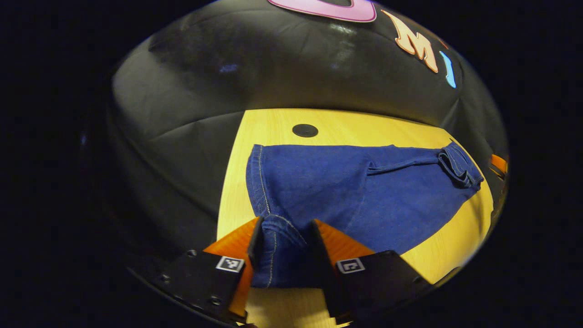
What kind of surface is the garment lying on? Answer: A light wood-look tabletop
I want to know how far point (x=319, y=73) is from the camera. Answer: Around 29.1cm.
What's the distance from my viewpoint to the blue denim jeans located at (x=364, y=191)? Answer: Around 17.3cm.
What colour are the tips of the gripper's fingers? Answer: The gripper's fingertips are orange.
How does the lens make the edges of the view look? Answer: Curved, with dark corners
Estimate the camera's range to point (x=278, y=91). Answer: Around 32.9cm.
How far are point (x=278, y=91) and the blue denim jeans located at (x=364, y=191) from each other? Answer: Around 32.7cm.
